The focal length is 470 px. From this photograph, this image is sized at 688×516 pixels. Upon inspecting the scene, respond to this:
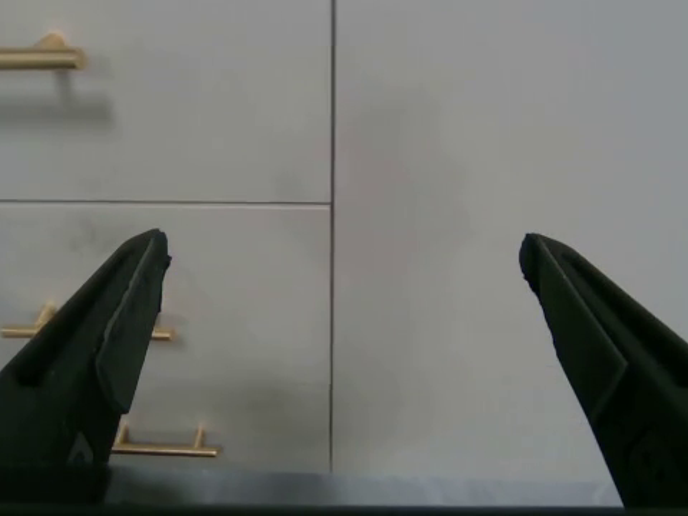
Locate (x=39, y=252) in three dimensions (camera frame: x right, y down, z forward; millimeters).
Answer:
(-252, -4, 365)

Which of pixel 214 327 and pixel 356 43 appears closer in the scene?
pixel 356 43

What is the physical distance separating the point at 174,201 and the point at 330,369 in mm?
256

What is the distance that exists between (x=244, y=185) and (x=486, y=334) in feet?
0.94

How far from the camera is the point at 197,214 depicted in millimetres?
344

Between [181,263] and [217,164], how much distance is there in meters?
0.10

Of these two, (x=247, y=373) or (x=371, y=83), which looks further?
(x=247, y=373)

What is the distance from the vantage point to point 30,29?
0.814 ft

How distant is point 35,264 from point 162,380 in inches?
7.48

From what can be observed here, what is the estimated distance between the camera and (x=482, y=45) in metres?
0.27

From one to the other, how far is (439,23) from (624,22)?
0.337ft

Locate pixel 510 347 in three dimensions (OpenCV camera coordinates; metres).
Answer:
(0.171, 0.092, 0.488)

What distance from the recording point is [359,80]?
28.1 centimetres

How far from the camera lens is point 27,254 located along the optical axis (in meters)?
0.36

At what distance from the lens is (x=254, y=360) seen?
480 millimetres

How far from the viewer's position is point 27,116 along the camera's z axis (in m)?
0.28

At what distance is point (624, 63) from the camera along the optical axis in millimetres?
282

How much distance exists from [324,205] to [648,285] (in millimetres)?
307

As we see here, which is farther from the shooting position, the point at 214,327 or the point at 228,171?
the point at 214,327

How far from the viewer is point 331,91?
0.28 metres

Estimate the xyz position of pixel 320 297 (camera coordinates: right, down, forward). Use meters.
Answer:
(-0.022, 0.035, 0.416)
